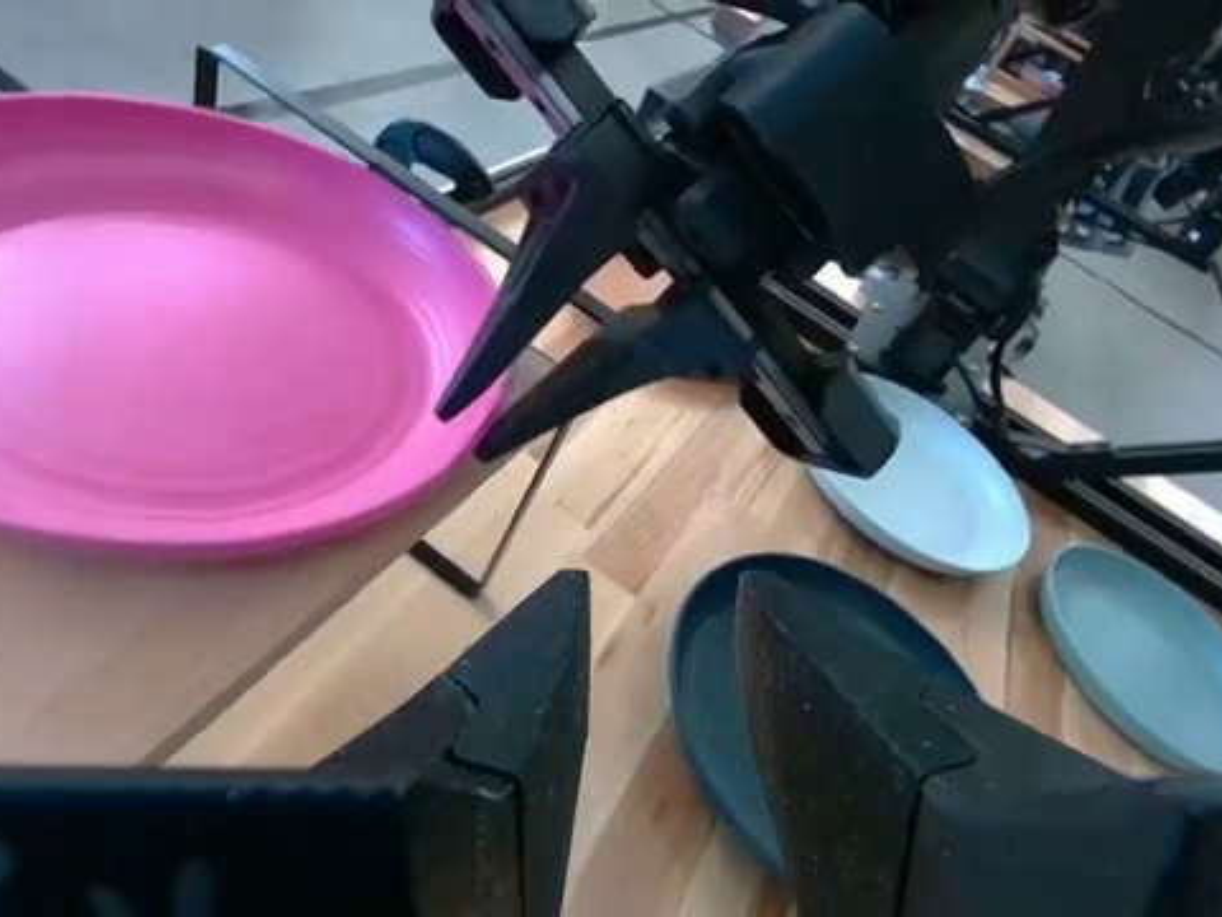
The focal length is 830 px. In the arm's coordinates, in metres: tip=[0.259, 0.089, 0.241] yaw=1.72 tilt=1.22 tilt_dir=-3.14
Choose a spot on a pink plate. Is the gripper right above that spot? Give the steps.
Pink plate: pixel (131, 317)
Spot straight below the gripper: (461, 908)
Gap right in the picture ≈ -0.127 m
Gap up in the picture ≈ 0.150 m
Picture right, in the arm's axes = (cos(yaw), sin(yaw)) = (cos(1.72), sin(1.72)) = (-0.149, 0.989)
Picture up, in the arm's axes = (-sin(yaw), cos(yaw)) = (-0.989, -0.149)
Move = gap right × picture right + gap up × picture up = -0.127 × (-0.149, 0.989) + 0.150 × (-0.989, -0.149) = (-0.129, -0.148) m
New position = tip + move = (0.259, 0.089) + (-0.129, -0.148) = (0.130, -0.059) m
Length of the move = √((-0.129)² + (-0.148)²) = 0.196 m
Lined up (within 0.02 m)? 0.196 ≥ 0.02, so no
